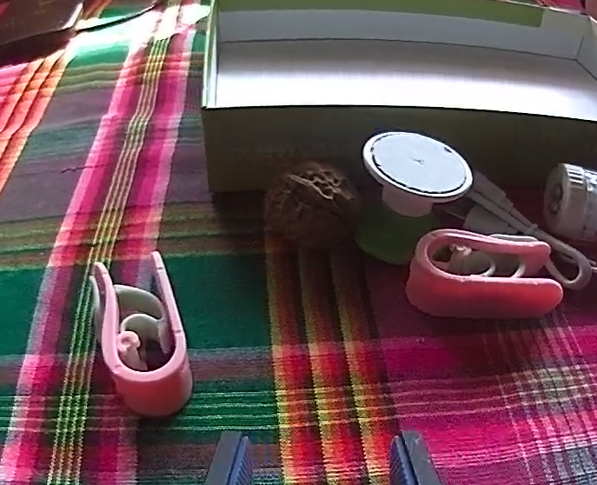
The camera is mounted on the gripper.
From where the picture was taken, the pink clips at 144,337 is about 0.136 m away.
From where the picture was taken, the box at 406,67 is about 0.279 m away.
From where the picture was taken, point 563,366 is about 0.144 m away.
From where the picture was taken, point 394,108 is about 0.175 m away.
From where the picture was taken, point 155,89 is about 0.261 m away.
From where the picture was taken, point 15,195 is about 0.198 m away.
